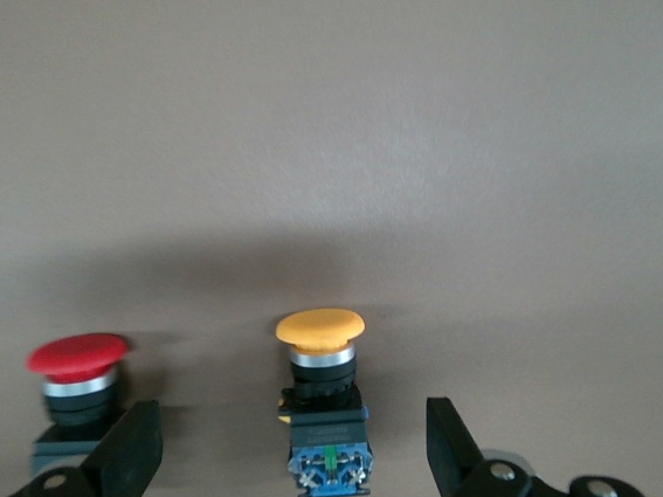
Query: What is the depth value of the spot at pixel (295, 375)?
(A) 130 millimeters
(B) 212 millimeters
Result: B
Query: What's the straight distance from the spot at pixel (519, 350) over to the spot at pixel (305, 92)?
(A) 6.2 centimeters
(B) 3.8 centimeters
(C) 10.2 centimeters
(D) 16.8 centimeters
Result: D
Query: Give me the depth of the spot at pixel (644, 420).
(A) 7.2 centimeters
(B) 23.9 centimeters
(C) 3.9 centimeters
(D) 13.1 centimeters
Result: B
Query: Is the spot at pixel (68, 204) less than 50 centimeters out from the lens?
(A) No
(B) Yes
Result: B
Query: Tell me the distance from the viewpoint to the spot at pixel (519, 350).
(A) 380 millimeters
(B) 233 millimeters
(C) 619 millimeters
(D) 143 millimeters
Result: B
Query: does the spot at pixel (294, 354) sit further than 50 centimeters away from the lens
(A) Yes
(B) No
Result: B
